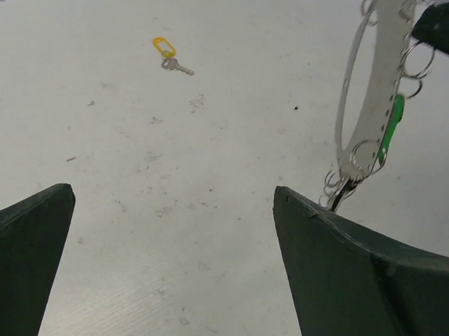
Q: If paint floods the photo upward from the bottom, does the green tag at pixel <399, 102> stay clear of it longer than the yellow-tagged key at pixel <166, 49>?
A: no
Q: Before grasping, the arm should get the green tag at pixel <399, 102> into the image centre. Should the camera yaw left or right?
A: right
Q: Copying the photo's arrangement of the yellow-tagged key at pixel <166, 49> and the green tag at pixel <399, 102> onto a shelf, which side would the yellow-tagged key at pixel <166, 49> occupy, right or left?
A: left
